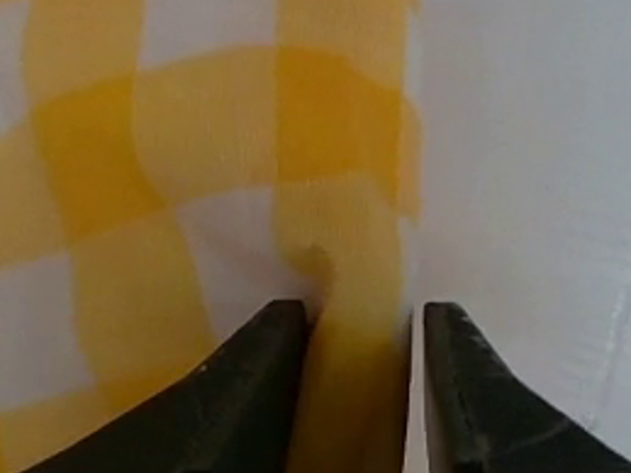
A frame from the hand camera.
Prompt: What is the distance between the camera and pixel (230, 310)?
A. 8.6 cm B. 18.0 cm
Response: B

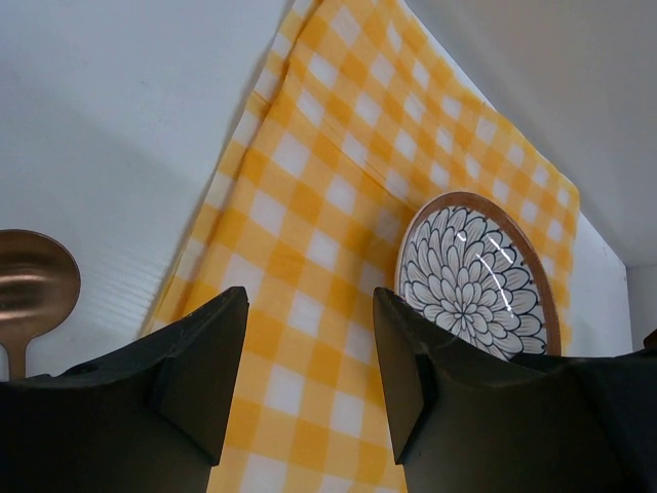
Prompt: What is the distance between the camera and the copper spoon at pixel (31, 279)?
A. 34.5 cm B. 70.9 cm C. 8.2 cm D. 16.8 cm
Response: D

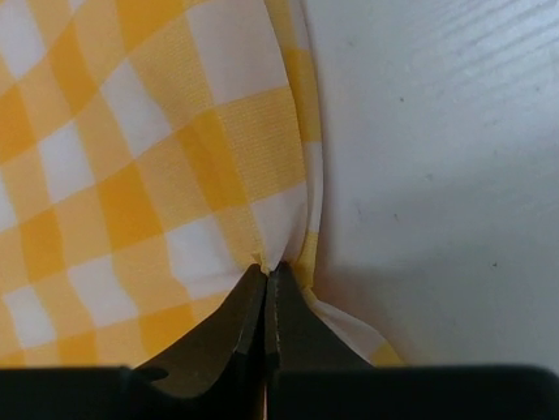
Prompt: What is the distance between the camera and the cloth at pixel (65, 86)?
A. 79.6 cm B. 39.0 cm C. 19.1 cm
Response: C

